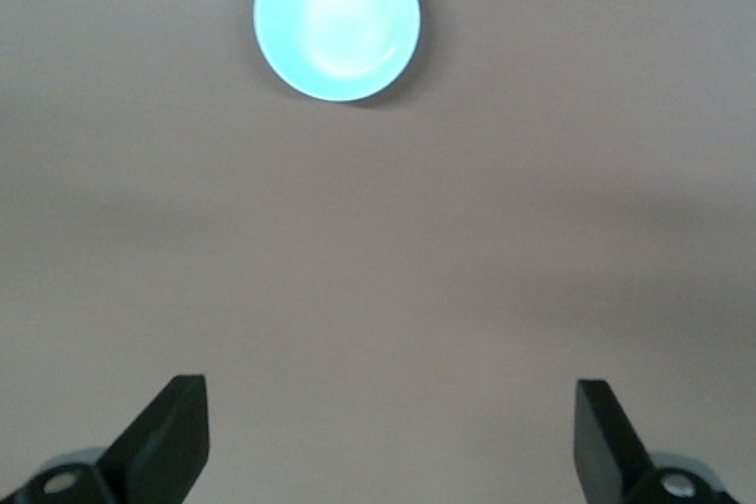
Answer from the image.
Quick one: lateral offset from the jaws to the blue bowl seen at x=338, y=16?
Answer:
Left by 6.4 centimetres
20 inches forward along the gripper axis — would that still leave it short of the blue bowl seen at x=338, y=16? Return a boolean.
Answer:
False
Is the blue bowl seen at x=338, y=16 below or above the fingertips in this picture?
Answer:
Above
